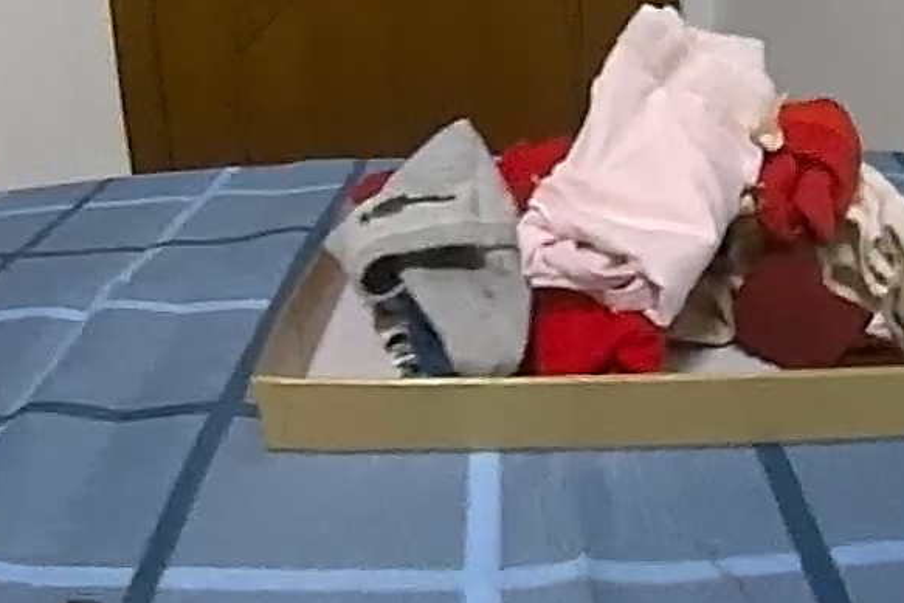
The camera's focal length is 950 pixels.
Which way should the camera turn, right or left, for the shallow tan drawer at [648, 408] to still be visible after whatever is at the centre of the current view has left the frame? right
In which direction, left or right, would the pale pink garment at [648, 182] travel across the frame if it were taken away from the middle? right
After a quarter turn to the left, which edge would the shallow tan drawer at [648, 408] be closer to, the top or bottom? top
